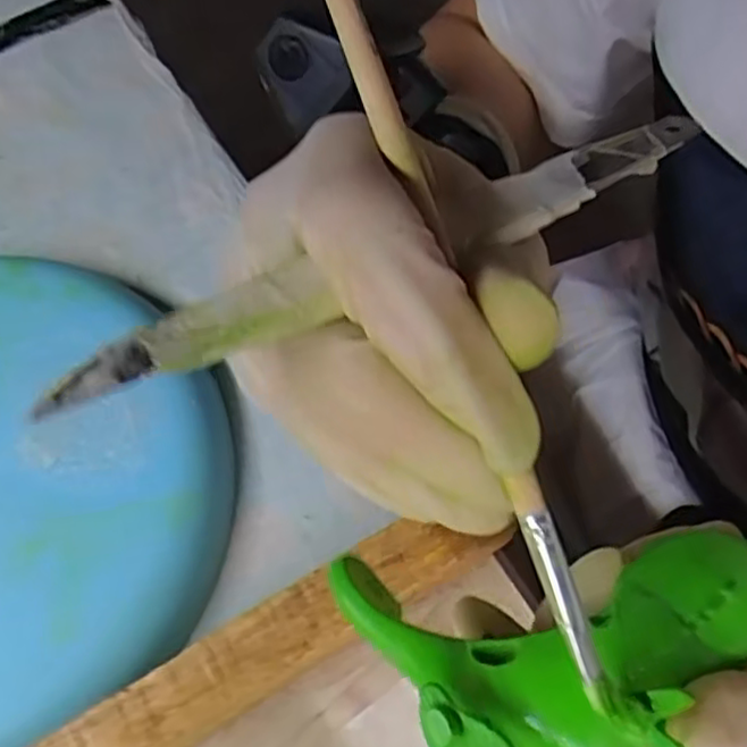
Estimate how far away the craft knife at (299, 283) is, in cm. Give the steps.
Edge pixels: (33, 409), (699, 127)
True span across the line of sight ≈ 13.7 cm
Span in pixels = √((699 − 33)² + (409 − 127)²) = 723 px
Focal length ≈ 770 px
Distance = focal length × true span ÷ span in pixels = 770 × 13.7 ÷ 723 = 14.6 cm
